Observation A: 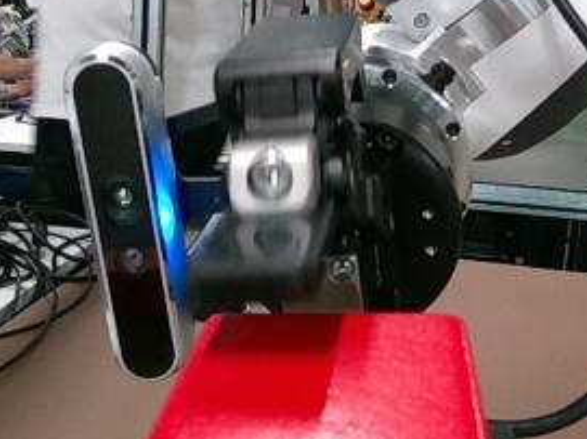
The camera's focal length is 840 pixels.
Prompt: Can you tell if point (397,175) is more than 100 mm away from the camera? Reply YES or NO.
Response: YES

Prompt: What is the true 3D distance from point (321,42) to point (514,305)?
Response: I'd say 988 mm.

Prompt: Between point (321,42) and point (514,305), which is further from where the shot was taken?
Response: I'd go with point (514,305).

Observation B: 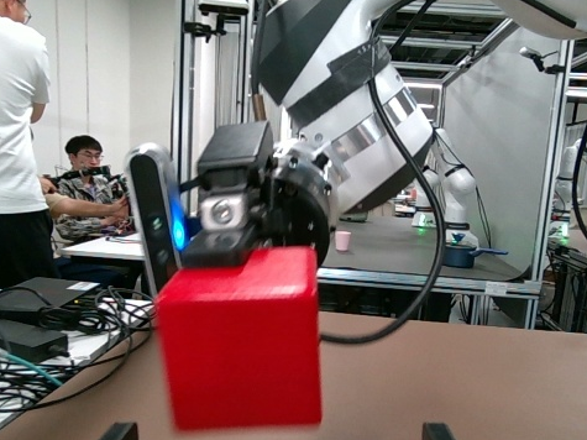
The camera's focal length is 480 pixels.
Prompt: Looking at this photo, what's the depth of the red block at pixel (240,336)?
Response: Estimated at 223 mm.

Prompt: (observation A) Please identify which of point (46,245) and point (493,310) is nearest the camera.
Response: Point (493,310) is closer to the camera.

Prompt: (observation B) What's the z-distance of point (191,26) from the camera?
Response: About 1330 mm from the camera.

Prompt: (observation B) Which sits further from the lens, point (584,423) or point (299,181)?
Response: It's point (584,423).

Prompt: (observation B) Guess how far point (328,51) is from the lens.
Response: 388 mm or so.

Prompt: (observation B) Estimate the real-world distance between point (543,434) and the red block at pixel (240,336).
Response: That's roughly 689 mm.

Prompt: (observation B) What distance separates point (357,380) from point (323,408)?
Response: Approximately 135 mm.

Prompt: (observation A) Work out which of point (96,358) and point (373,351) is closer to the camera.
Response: Point (373,351), by the look of it.

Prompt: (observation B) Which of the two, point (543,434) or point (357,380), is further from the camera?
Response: I think point (357,380).

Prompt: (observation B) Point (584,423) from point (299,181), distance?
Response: Close to 719 mm.

